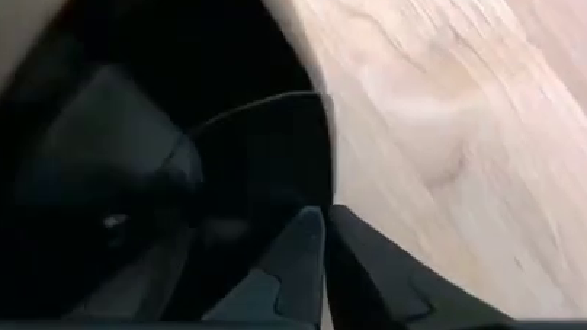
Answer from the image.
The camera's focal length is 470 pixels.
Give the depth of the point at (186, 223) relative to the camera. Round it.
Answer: Roughly 11 centimeters from the viewpoint.
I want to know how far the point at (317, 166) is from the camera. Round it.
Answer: 11 centimeters, roughly.
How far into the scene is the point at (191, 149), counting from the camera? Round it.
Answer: Around 11 centimeters.
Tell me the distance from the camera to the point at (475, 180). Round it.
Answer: Close to 12 centimeters.
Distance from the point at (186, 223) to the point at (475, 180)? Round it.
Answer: Roughly 7 centimeters in a straight line.
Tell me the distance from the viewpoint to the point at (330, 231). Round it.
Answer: Roughly 9 centimeters from the viewpoint.
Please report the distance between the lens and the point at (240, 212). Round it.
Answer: 11 centimeters or so.
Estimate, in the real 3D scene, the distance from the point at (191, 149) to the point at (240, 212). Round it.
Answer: That's roughly 2 centimeters.
